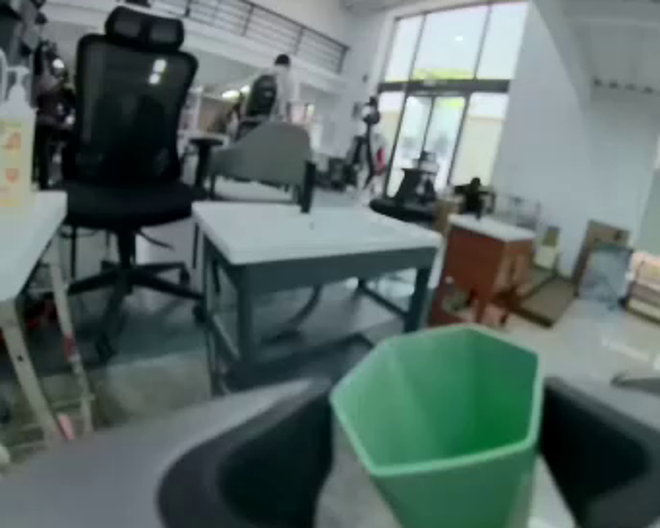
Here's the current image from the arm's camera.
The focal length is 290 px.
Query: From where this photo was taken, how far away is pixel (330, 234)? In centimeters, please. Tell me briefly.
Result: Seen from the camera, pixel (330, 234) lies at a depth of 79.7 cm.
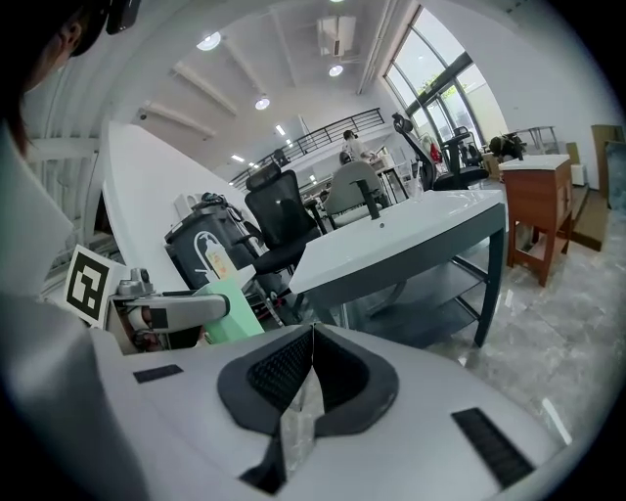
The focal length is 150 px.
Query: From where this photo was taken, how far away is the cup at (232, 297)? In centimeters, please. Tell me briefly.
Result: Seen from the camera, the cup at (232, 297) lies at a depth of 15.2 cm.
